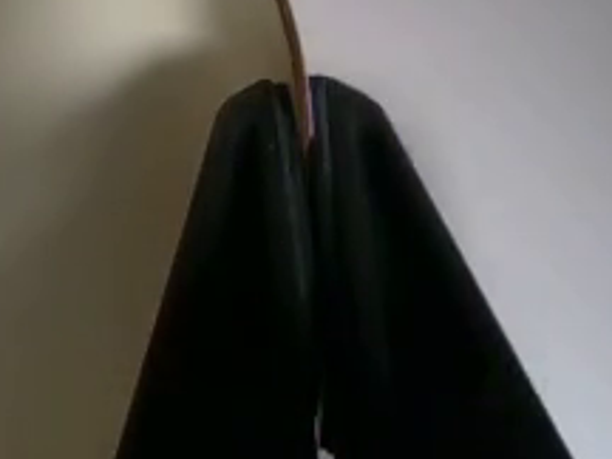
How much distance separates the camera from point (565,58)? No need to be exact.

16 cm

Range to point (440,15)? No need to be exact.

16 cm

Point (58,403) — depth? No need to be exact.

15 cm

the depth at point (403,12)? No need to be exact.

16 cm

How far away from the viewer does point (491,120) sit? No need to be exact.

16 cm

